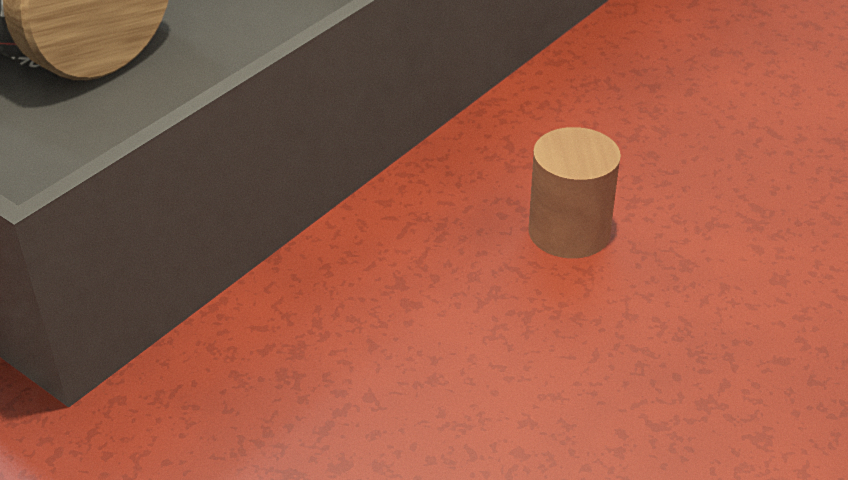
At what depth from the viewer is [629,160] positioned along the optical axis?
0.472m

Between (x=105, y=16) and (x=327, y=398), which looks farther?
(x=105, y=16)

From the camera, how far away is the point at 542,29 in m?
0.523

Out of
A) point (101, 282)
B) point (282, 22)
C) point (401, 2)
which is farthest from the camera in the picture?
point (282, 22)

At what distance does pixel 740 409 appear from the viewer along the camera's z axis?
378 millimetres

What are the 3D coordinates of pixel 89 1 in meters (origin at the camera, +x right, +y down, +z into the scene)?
(-0.132, -0.094, 0.480)

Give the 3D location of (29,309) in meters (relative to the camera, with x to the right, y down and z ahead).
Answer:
(-0.115, 0.020, 0.356)

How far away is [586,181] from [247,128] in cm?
11.3

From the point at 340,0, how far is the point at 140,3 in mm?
97

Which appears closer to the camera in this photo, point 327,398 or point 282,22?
point 327,398

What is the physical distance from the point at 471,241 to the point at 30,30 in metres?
0.187

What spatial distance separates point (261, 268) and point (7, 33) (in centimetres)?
14.7

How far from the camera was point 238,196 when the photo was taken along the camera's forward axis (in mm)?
403

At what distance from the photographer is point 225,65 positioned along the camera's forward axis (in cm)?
51.8

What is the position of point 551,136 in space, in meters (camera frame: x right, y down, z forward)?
(0.044, -0.036, 0.425)

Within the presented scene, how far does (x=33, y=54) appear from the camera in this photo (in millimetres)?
473

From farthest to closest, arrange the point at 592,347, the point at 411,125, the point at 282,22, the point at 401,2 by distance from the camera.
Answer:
the point at 282,22 → the point at 411,125 → the point at 401,2 → the point at 592,347

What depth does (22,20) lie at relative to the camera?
461 millimetres

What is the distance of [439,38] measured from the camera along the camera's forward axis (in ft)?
1.513

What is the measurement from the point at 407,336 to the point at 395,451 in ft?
0.157

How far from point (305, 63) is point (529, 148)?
0.113 m

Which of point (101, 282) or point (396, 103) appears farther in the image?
point (396, 103)

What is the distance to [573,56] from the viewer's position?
20.77 inches
